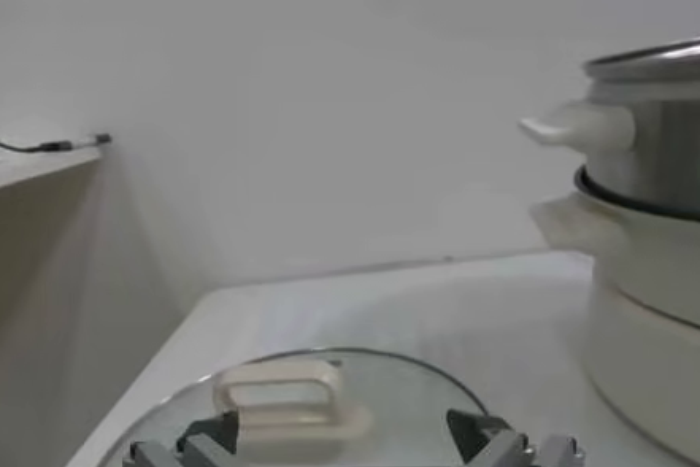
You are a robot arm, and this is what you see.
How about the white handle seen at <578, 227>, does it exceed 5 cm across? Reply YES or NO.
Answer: NO
